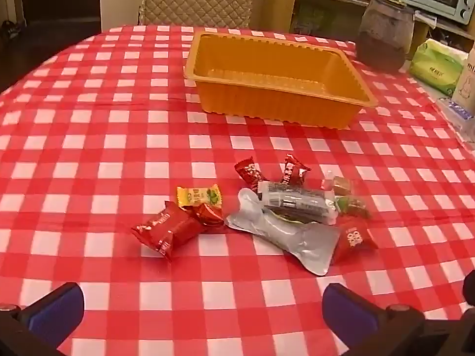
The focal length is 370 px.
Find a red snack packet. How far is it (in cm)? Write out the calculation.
Position in the image: (173, 226)
Endpoints: (156, 214), (180, 244)
Size in pixels = sqrt((180 - 156)^2 + (244 - 214)^2) = 38 px
Real size ≈ 3.6 cm
Depth = focal length * real size / size in pixels = 370 * 3.6 / 38 = 35.1 cm
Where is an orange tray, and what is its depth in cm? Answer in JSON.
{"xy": [299, 91], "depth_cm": 45.9}
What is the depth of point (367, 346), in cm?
7.2
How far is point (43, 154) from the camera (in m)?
0.439
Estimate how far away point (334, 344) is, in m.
0.287
